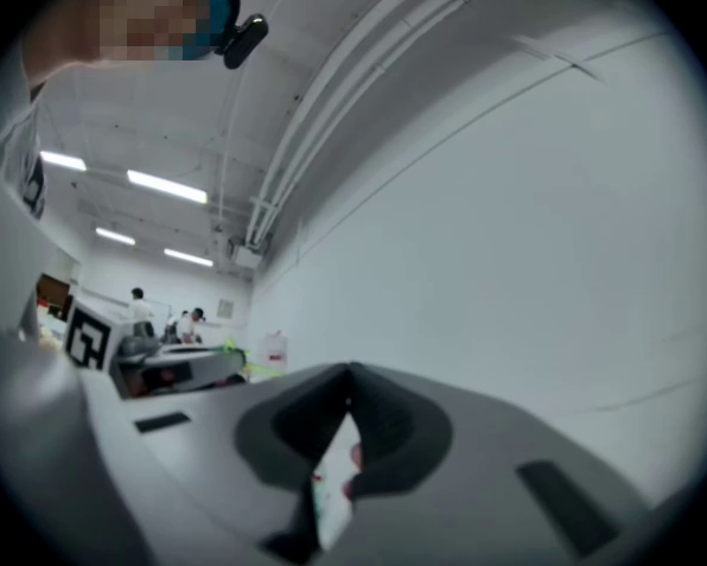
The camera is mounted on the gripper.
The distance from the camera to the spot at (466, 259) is 0.51 metres.
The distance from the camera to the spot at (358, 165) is 1.23 metres.
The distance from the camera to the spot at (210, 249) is 4.17 metres.
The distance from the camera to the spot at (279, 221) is 3.55 metres.
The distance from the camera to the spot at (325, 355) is 1.07 metres.
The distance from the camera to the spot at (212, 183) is 2.33 metres.
